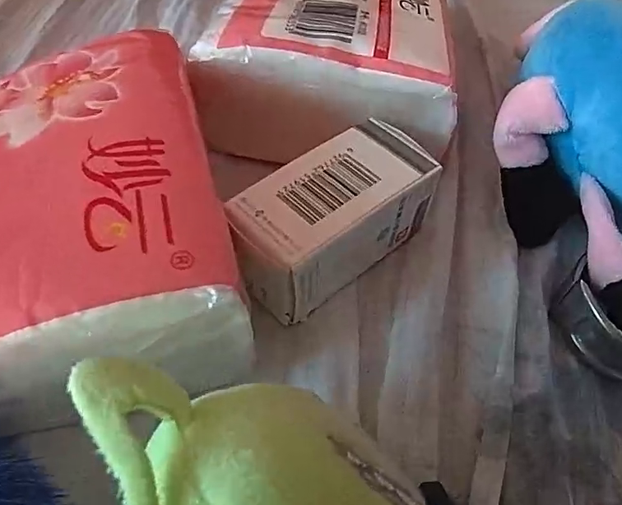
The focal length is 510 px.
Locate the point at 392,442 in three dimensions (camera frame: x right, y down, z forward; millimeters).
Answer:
(21, 48, 122)

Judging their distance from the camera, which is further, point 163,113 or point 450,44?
point 450,44

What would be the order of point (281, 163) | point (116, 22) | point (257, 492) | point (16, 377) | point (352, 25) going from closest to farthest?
point (257, 492)
point (16, 377)
point (352, 25)
point (281, 163)
point (116, 22)

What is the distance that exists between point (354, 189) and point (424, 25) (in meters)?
0.076

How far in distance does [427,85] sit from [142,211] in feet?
0.299

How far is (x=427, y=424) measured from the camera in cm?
12.5

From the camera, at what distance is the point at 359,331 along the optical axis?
0.142 metres

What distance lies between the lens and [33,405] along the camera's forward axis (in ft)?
0.339

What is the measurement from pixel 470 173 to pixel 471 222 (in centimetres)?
2.5

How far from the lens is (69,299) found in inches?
3.63

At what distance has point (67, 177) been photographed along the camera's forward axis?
4.41 inches

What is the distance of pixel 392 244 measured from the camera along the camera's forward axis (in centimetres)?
15.5

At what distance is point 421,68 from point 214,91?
6.5cm

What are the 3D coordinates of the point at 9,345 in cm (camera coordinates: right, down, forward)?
(-6.0, 1.6, 8.8)

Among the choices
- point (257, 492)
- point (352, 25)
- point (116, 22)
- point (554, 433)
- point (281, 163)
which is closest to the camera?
point (257, 492)

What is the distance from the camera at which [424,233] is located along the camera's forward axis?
0.538 feet

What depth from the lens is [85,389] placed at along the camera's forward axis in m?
0.069

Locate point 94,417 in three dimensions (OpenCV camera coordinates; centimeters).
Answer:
(-3.3, 2.4, 6.8)

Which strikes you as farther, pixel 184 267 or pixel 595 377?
pixel 595 377

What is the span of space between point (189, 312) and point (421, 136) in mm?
101

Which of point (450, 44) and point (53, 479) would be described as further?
point (450, 44)

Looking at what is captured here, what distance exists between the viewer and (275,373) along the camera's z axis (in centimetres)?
13.4

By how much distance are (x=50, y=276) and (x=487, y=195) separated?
0.146 metres
